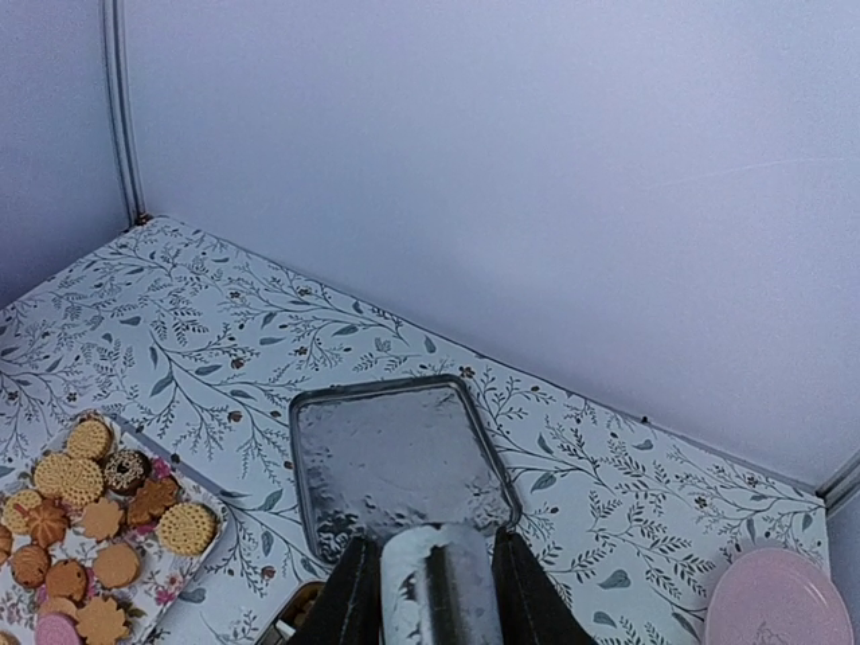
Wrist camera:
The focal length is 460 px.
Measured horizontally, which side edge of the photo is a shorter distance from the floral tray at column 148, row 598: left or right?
left

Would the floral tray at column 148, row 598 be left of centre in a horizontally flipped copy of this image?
no

